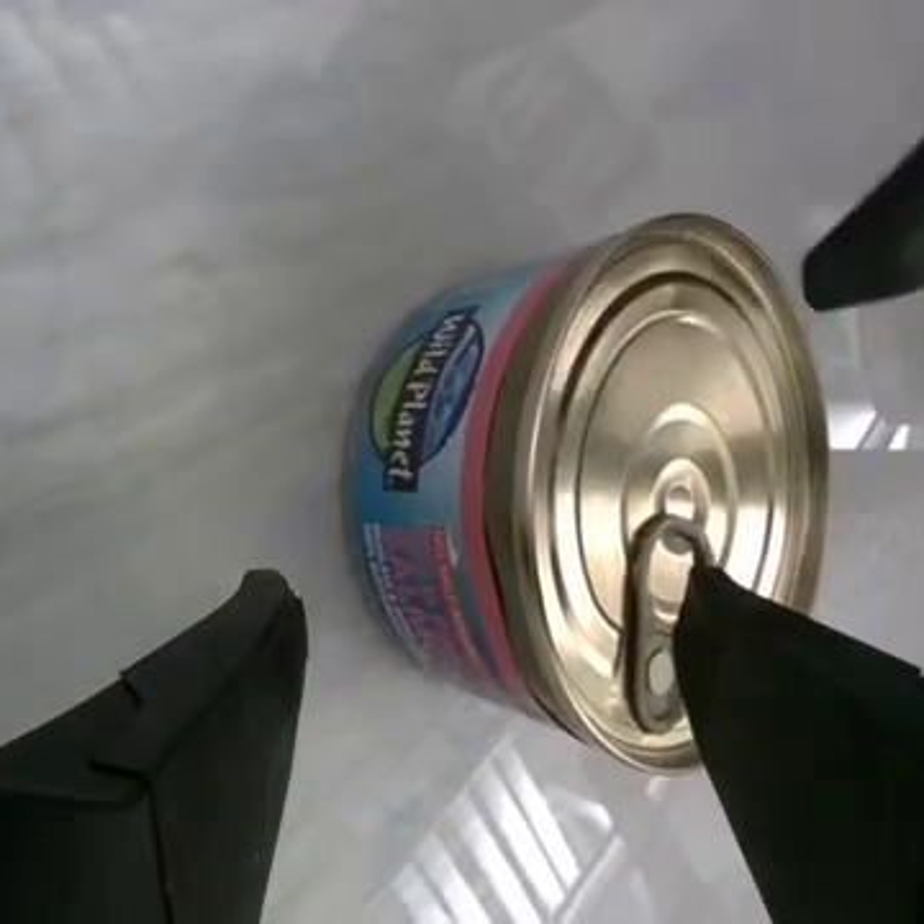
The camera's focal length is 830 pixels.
1. Check: the gold-lidded can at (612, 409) lies to the left of the end effector? True or false?
False
2. Project the fingertip-to-gold-lidded can vector onto the approach axis: how long is it (inches)?
~0.7 inches
3. vertical gripper-frame offset to the gold-lidded can (inches)?
Up 0.9 inches
